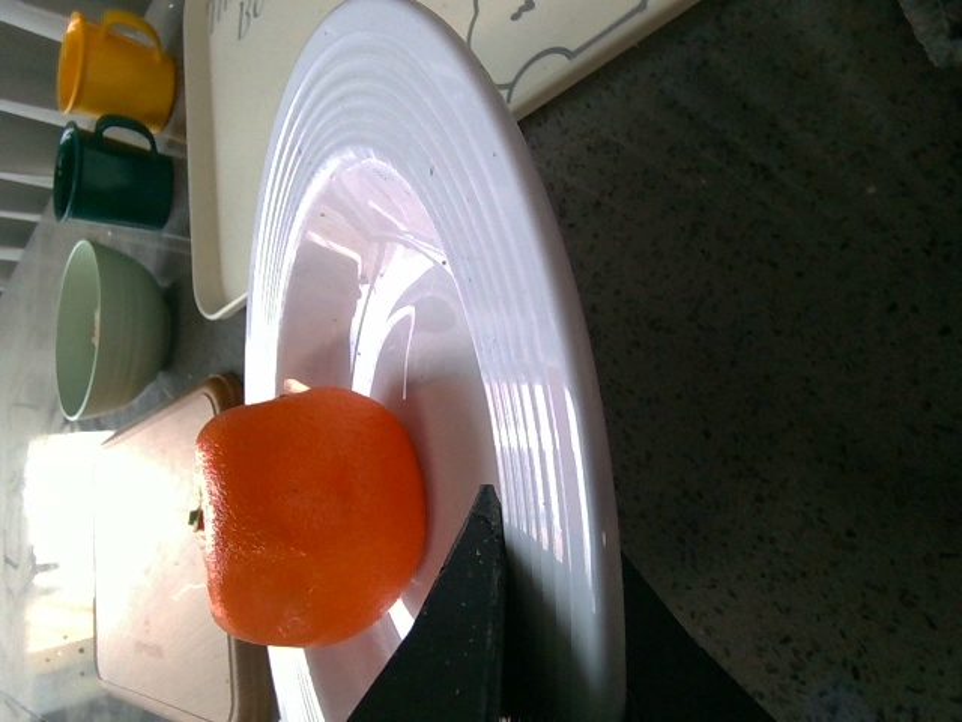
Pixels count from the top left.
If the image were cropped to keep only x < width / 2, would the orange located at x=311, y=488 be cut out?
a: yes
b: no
b
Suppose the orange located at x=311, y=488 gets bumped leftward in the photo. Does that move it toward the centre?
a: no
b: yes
a
